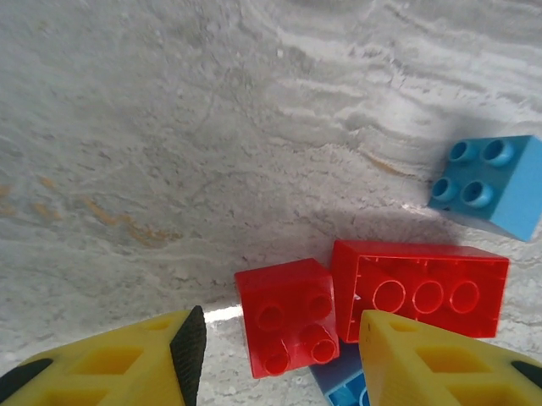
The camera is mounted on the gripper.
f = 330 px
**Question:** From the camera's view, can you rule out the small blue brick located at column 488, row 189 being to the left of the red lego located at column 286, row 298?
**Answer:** yes

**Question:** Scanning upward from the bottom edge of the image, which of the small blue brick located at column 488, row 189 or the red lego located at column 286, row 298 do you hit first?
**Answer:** the red lego

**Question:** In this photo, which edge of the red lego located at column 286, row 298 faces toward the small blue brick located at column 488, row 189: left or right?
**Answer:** right

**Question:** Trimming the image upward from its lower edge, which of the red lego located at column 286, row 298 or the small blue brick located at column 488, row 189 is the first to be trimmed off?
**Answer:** the red lego

